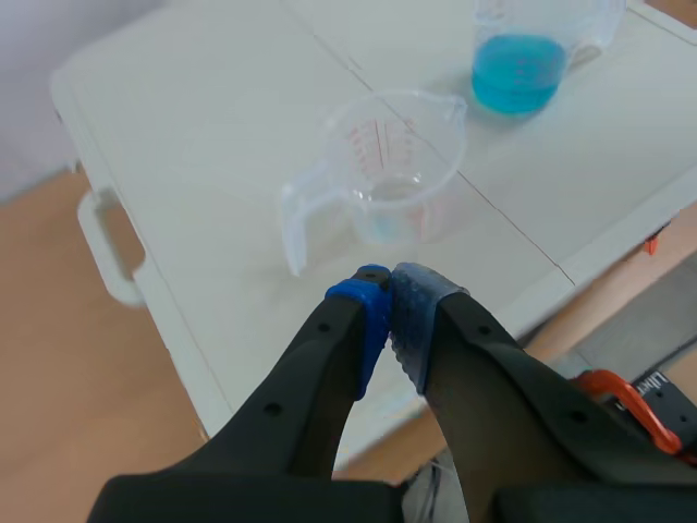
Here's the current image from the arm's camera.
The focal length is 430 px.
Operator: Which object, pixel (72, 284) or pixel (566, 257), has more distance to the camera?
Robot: pixel (72, 284)
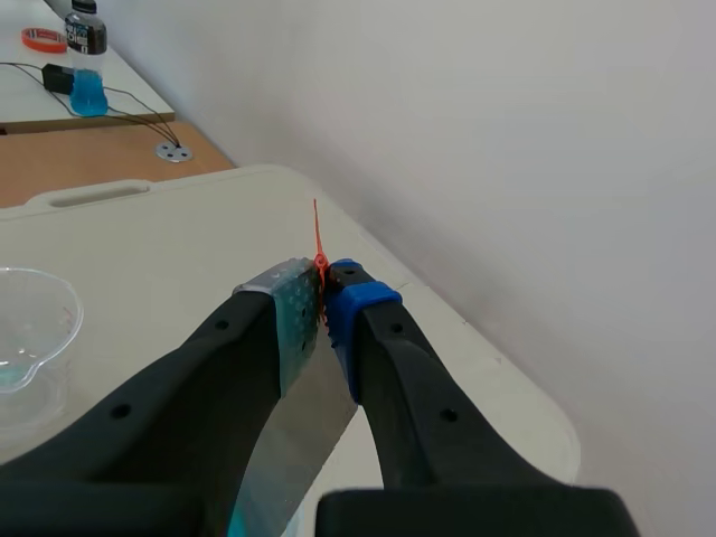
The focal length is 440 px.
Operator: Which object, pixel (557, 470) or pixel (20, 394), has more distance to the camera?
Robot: pixel (557, 470)
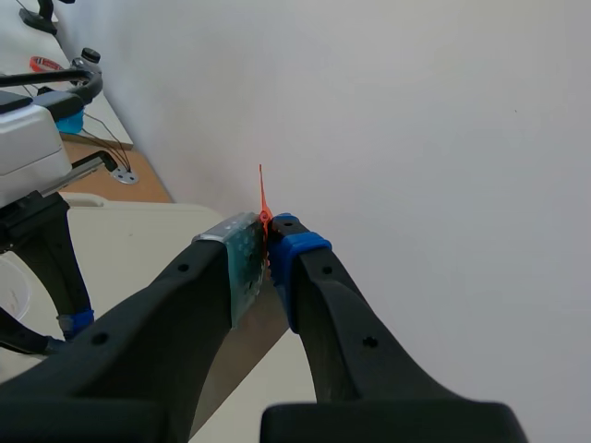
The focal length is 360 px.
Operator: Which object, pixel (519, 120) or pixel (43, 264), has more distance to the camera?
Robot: pixel (519, 120)
